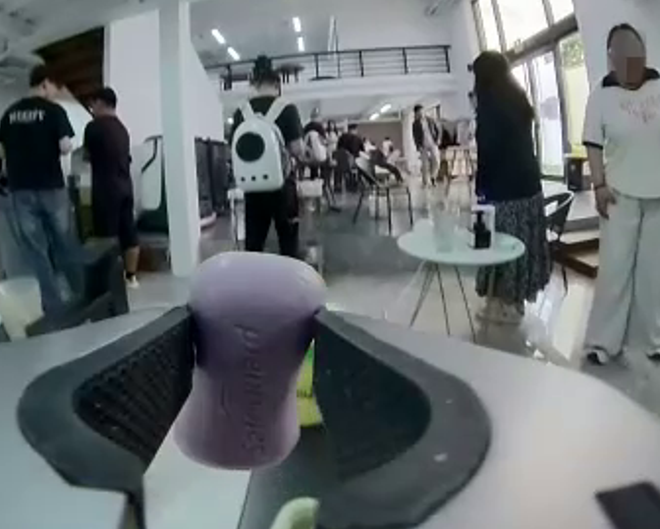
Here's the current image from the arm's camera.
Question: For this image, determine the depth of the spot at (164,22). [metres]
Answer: Close to 1.71 m.

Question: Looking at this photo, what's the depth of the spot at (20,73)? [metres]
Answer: I'd estimate 2.19 m.

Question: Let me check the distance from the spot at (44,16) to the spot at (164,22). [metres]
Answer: Estimated: 1.76 m.

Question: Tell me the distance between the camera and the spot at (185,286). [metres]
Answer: Roughly 2.31 m from the viewpoint.

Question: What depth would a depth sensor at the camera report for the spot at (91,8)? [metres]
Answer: 1.55 m.

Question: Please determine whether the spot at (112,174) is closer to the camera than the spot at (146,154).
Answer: yes

